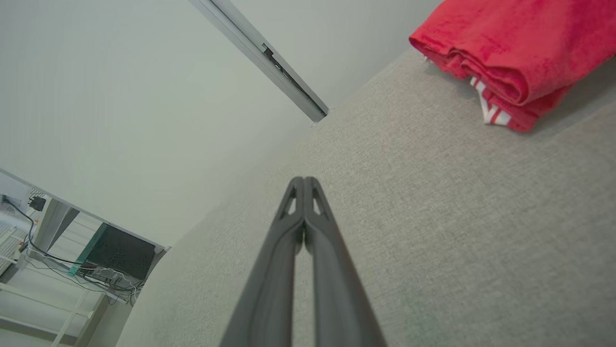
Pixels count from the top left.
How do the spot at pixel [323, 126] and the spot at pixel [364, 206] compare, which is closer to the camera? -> spot at pixel [364, 206]
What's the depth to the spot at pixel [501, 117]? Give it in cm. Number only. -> 17.0
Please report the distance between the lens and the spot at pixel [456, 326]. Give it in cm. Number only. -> 12.9
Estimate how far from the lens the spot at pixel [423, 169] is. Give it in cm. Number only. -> 20.0
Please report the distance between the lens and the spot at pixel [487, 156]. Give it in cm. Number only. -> 16.9
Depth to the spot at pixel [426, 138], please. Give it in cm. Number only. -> 21.8
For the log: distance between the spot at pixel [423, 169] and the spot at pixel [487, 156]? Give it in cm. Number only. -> 4.6
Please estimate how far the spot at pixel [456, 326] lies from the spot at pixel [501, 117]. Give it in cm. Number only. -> 14.6
